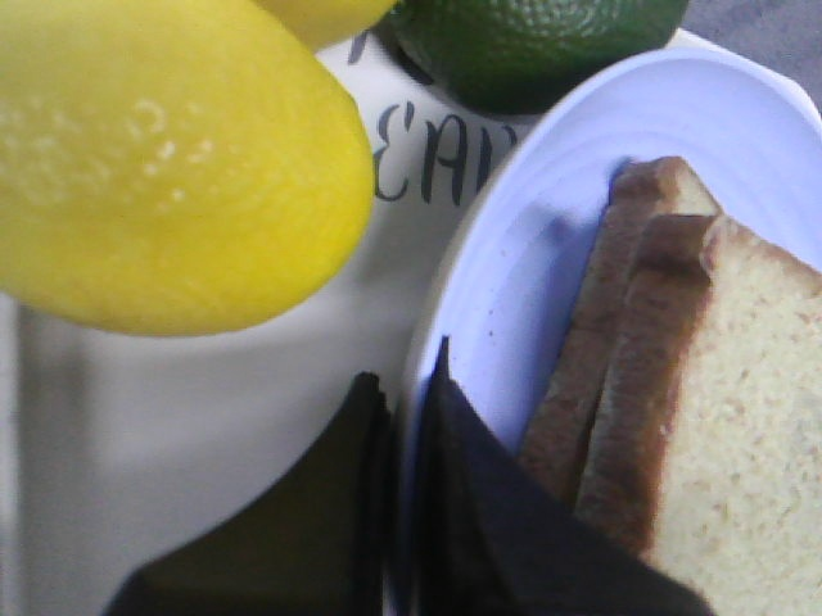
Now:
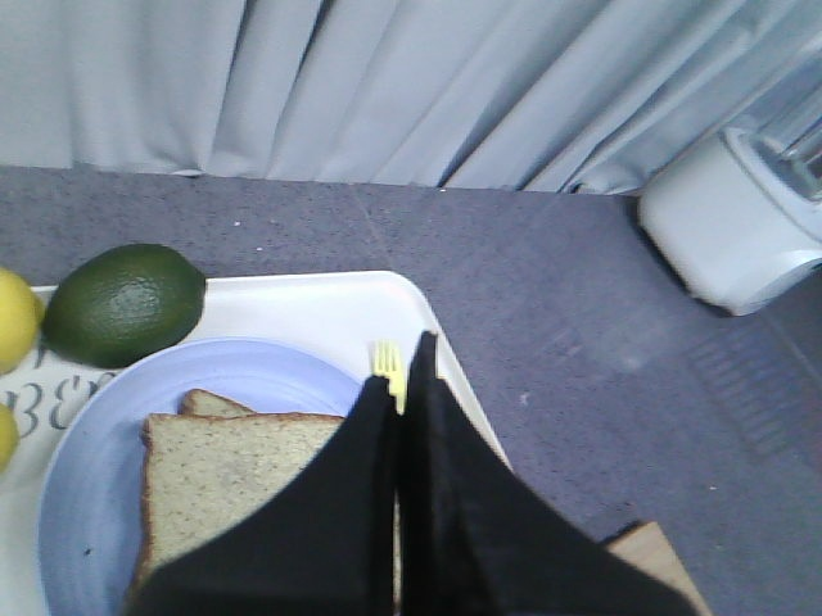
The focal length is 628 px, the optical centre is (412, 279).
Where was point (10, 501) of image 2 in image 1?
[305, 311]
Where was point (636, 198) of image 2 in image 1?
out of view
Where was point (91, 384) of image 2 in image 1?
[436, 130]
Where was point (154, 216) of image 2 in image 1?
out of view
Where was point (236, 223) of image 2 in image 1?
out of view
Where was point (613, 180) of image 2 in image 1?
out of view
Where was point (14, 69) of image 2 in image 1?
out of view
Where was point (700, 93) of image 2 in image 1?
out of view
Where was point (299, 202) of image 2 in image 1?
out of view
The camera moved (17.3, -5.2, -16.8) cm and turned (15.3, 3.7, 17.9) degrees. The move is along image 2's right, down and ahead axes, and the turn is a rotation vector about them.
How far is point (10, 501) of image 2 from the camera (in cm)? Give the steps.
In image 1: (305, 311)
Lens distortion: small
Without the rotation = (305, 311) rotated by (-15.3, -3.7, -17.9) degrees = (299, 526)
Parallax in x = 299 - 10 = 289 px
Pixels from centre = 299 - 412 = -113 px
Depth = (focal length * move right - pixels from centre * move ahead) / parallax = (628 * 17.3 - (-113) * (-16.8)) / 289 = (10864.4 - 1898.4) / 289 = 8966 / 289 = 31.0 cm
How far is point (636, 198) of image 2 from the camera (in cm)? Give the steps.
In image 1: out of view, so can't triangulate
Depth by eye: about 94.2 cm
